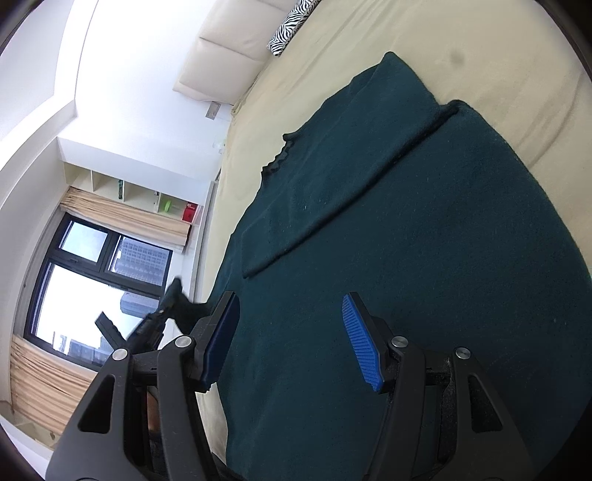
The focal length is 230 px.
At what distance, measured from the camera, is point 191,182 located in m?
2.337

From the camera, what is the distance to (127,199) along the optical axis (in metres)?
2.590

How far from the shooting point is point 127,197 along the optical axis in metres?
2.586

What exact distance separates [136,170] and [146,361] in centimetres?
280.9

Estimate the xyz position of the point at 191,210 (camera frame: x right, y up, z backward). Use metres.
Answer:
(-1.359, 0.438, -2.870)

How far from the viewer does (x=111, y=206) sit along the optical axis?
2.389m

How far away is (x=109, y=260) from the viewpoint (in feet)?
7.990

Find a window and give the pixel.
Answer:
[92,288]

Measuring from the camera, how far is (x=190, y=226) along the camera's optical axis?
2943 mm

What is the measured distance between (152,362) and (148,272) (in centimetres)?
334.5

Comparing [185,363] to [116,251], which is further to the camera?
[116,251]

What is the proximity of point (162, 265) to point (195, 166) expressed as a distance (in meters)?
1.542

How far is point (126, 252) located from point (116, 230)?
36.1 cm

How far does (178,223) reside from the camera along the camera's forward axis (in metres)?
2.866

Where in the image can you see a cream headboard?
[222,47]

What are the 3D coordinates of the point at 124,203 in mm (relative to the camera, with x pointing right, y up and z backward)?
(-2341, 556, -2544)

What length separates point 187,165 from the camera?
7.349ft

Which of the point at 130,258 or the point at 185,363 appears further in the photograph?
the point at 130,258

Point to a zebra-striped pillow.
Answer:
[293,25]
